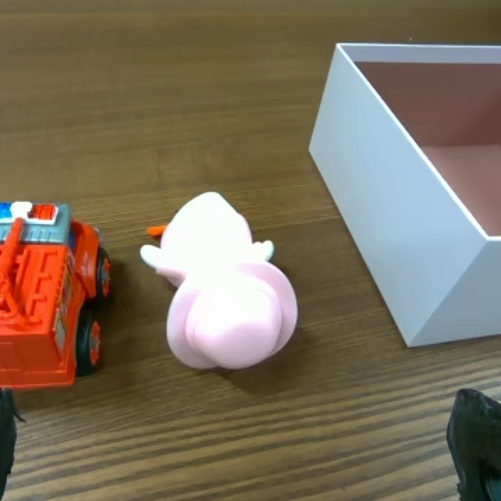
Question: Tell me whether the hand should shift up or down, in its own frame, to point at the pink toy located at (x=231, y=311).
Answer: down

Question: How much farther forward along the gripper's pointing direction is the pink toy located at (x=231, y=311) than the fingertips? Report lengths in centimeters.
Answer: approx. 10.2 cm

